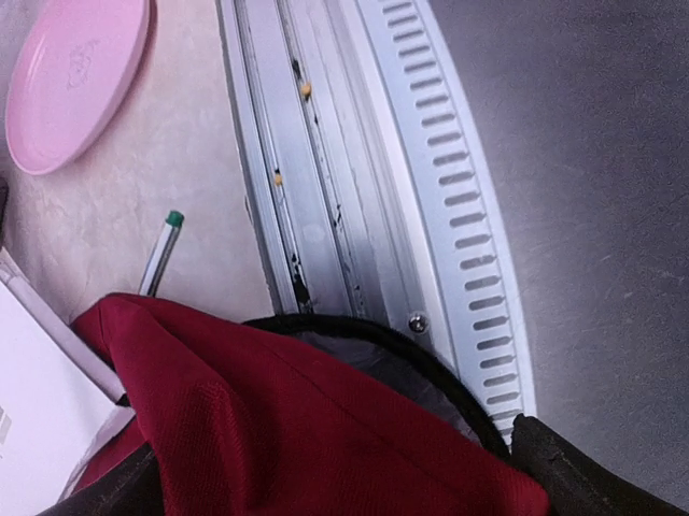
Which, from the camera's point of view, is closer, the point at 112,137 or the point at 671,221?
the point at 671,221

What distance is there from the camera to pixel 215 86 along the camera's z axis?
0.713 ft

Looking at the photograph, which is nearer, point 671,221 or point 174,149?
point 671,221

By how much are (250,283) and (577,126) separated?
0.204m

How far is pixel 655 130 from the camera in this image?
15.6 cm

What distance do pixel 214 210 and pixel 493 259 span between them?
162 mm

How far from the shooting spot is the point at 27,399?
0.181 m

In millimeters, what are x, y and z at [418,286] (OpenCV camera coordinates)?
(37, 14, 193)

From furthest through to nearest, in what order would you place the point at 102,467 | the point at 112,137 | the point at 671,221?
the point at 112,137, the point at 102,467, the point at 671,221

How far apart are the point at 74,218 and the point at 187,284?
0.133m

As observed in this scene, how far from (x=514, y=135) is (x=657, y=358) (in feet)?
0.499

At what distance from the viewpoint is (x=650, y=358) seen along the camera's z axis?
0.533 ft

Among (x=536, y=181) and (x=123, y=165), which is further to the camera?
(x=123, y=165)

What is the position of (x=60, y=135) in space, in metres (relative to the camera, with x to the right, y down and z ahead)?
(-0.243, -0.105, 0.249)

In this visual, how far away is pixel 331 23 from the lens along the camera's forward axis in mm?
197

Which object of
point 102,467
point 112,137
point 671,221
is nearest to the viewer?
point 671,221

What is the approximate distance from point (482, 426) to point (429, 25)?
22.4 centimetres

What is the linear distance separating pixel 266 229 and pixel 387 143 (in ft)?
0.270

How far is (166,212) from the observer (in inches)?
9.05

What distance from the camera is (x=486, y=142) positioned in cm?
18.1

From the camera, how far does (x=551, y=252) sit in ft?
0.577

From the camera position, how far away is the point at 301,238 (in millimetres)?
208

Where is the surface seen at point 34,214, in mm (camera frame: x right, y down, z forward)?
(-291, -41, 271)
